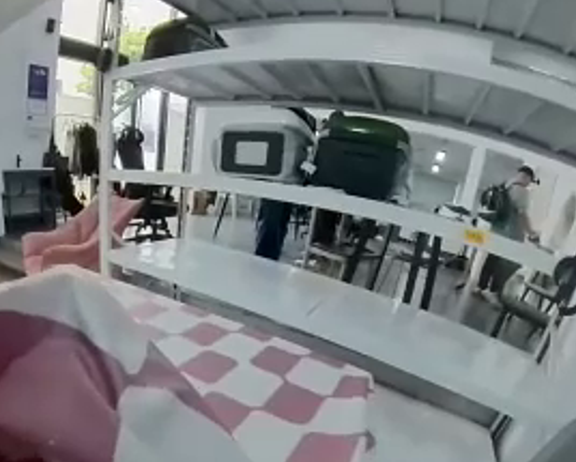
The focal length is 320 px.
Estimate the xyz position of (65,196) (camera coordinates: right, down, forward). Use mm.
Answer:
(-3035, -673, 4043)

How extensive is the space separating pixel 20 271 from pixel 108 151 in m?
1.829

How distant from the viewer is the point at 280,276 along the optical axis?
1.484 meters

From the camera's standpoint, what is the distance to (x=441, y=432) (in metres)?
1.262

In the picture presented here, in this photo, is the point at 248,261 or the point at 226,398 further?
the point at 248,261

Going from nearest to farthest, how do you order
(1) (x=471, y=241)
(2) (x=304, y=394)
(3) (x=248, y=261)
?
1. (2) (x=304, y=394)
2. (1) (x=471, y=241)
3. (3) (x=248, y=261)

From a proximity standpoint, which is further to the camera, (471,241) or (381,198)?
(381,198)

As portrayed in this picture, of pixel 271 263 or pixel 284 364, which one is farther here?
pixel 271 263

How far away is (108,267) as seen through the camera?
138.1cm

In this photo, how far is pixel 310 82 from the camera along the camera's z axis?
4.375 feet

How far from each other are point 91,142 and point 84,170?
42.0 cm

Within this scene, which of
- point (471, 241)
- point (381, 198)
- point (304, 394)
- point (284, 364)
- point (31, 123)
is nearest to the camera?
point (304, 394)

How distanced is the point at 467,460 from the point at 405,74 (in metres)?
1.445

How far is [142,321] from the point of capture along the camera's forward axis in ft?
1.740

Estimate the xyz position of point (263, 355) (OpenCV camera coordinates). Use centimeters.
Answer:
(-3.5, 19.7, 49.7)

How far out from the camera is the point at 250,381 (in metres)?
0.415

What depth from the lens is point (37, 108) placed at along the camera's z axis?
3.623 meters

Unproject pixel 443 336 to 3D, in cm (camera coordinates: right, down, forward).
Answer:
(62.4, 37.2, 121.6)

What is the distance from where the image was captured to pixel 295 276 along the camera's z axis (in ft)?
5.013

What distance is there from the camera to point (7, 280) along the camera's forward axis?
2.067 m

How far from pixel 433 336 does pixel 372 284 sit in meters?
1.120

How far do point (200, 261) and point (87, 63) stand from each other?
471.3 centimetres

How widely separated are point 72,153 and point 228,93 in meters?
3.703
